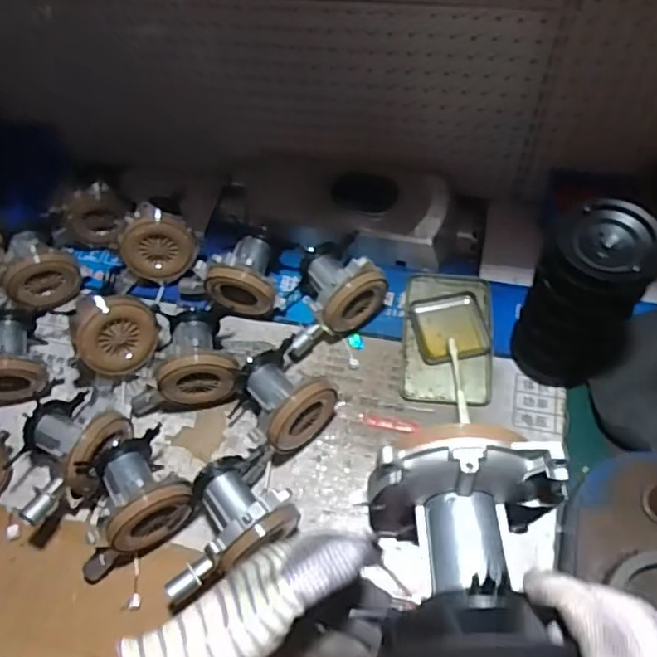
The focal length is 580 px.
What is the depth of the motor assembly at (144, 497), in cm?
65.4
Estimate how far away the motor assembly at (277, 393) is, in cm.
69.8
